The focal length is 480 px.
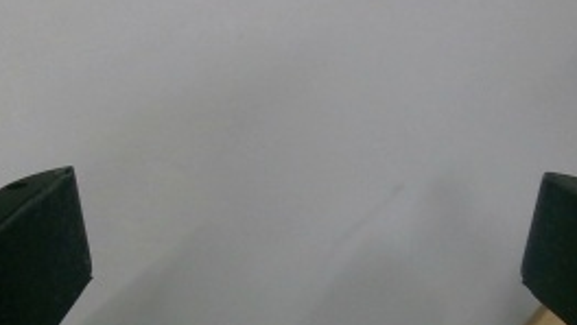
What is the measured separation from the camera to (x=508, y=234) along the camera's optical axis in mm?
126

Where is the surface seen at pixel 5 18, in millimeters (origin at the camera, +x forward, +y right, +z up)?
(160, -96, 49)

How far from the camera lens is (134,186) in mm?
129

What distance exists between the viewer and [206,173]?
5.21 inches

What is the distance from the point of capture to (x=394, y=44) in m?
0.159

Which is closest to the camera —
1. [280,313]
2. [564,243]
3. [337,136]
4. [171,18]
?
[564,243]

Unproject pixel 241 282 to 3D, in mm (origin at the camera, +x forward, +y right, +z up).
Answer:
(117, -12, -30)

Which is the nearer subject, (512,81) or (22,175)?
(22,175)

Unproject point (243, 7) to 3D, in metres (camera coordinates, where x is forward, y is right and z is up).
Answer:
(0.166, -0.015, 0.053)

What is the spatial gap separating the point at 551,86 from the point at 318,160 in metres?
0.079

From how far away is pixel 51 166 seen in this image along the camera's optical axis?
0.133m

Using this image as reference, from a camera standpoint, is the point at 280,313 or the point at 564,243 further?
the point at 280,313

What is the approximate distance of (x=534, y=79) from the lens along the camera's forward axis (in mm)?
154

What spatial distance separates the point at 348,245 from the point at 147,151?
6.2 cm

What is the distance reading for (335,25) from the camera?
0.163 m

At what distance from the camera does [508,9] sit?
169 millimetres

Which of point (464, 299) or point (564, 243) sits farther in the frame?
point (464, 299)

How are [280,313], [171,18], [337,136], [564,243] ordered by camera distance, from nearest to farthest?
[564,243] → [280,313] → [337,136] → [171,18]

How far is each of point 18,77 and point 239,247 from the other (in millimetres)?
91

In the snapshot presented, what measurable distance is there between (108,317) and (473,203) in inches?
3.92

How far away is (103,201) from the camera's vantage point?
127mm

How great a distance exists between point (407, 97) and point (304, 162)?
40 millimetres

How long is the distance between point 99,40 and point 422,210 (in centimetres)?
11.5
